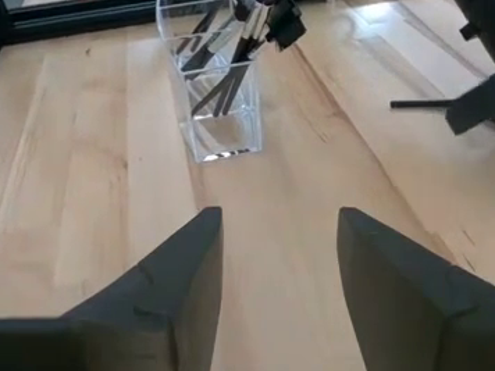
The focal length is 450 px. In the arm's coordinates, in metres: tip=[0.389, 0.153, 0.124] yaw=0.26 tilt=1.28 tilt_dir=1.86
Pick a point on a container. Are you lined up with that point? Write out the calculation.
Container: pixel (214, 79)
Where the gripper would land if lowered vertically: below the image
Gap right in the image: about -0.037 m
Gap up in the image: about 0.222 m
Image right, in the arm's axes = (cos(yaw), sin(yaw)) = (cos(0.26), sin(0.26)) = (0.966, 0.257)
Image up, in the arm's axes = (-sin(yaw), cos(yaw)) = (-0.257, 0.966)
Move = gap right * image right + gap up * image up = -0.037 * (0.966, 0.257) + 0.222 * (-0.257, 0.966) = (-0.093, 0.205) m
Target = tip + move = (0.389, 0.153) + (-0.093, 0.205) = (0.296, 0.358) m
Distance to move = sqrt((-0.093)^2 + 0.205^2) = 0.225 m
Lined up (within 0.02 m)? 0.225 >= 0.02, so no
